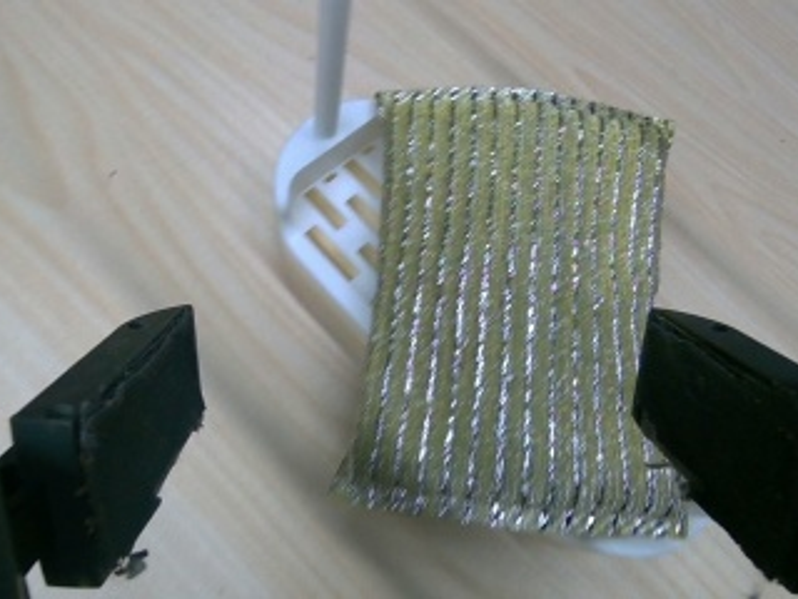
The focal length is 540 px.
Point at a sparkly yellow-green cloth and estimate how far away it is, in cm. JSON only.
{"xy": [502, 443], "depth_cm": 13.8}
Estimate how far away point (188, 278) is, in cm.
18.4
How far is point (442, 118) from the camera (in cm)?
16.1
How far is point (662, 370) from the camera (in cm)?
8.6
